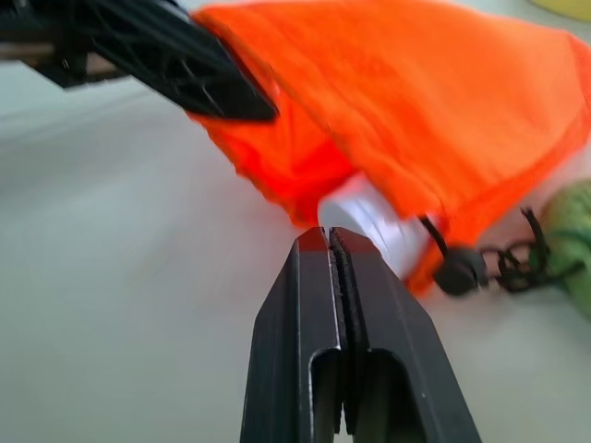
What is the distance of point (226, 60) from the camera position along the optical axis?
11.8 centimetres

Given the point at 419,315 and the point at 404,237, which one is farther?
the point at 404,237

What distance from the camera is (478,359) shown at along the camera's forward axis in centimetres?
11.5

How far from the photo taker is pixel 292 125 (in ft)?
0.43

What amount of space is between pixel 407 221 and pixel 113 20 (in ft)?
0.38

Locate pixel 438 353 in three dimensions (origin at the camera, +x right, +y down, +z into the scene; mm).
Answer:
(24, 21, 58)

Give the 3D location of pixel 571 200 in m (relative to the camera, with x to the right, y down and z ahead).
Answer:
(0.119, -0.009, 0.154)

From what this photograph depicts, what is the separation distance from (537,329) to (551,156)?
6.8 centimetres

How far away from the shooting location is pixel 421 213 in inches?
4.36

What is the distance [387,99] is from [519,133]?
0.06 m

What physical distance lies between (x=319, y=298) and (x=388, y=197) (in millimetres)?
56

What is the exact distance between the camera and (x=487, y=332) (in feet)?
0.40

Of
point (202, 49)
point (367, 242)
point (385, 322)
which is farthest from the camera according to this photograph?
point (202, 49)

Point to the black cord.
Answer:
(479, 262)

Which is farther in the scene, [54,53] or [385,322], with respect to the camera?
[54,53]

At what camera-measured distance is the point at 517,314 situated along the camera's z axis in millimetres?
126

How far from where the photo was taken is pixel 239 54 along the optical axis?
12.0 cm

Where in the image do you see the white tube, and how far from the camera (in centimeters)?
(371, 219), 10.8 centimeters

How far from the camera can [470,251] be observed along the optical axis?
0.379 ft
